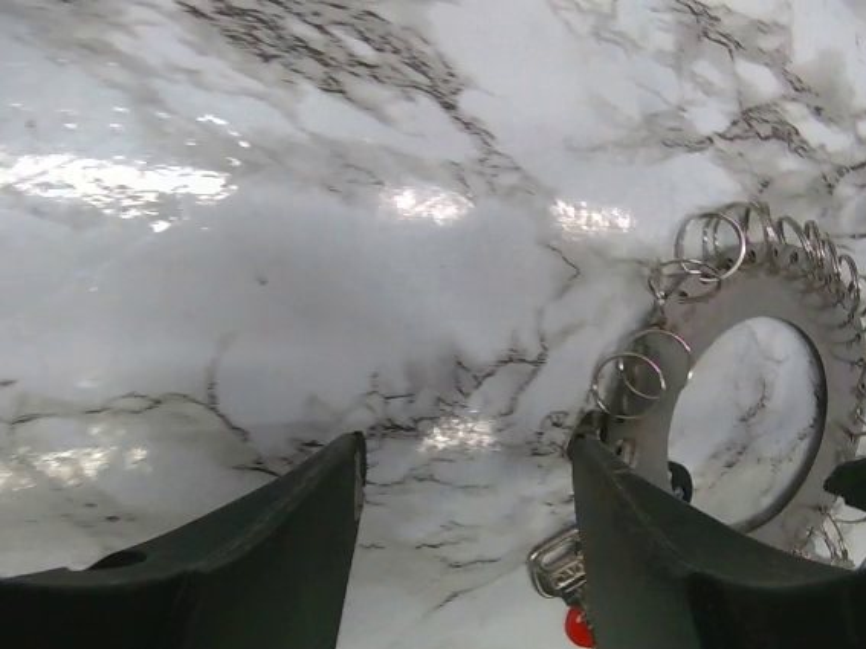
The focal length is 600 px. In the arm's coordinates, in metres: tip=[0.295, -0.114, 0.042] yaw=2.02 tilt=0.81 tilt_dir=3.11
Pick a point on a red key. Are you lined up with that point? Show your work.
Red key: pixel (575, 626)
Where the gripper would land if it went straight down: (427, 422)
Gap right in the picture ≈ 0.054 m
Gap up in the picture ≈ -0.082 m
Picture right, in the arm's axes = (cos(yaw), sin(yaw)) = (cos(2.02), sin(2.02)) = (-0.434, 0.901)
Picture up, in the arm's axes = (-sin(yaw), cos(yaw)) = (-0.901, -0.434)
Move = gap right × picture right + gap up × picture up = 0.054 × (-0.434, 0.901) + (-0.082) × (-0.901, -0.434) = (0.050, 0.084) m
Goal = tip + move = (0.295, -0.114) + (0.050, 0.084) = (0.345, -0.030) m
Distance to move = √(0.050² + 0.084²) = 0.098 m
Lined up (within 0.02 m)? 0.098 ≥ 0.02, so no
